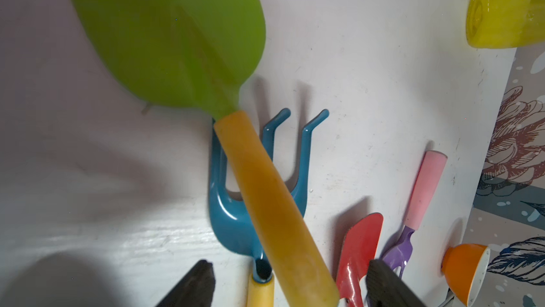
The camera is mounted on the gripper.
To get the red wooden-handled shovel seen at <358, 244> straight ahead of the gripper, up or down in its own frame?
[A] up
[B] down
B
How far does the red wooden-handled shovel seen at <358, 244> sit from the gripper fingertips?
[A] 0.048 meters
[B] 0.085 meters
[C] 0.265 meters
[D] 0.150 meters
D
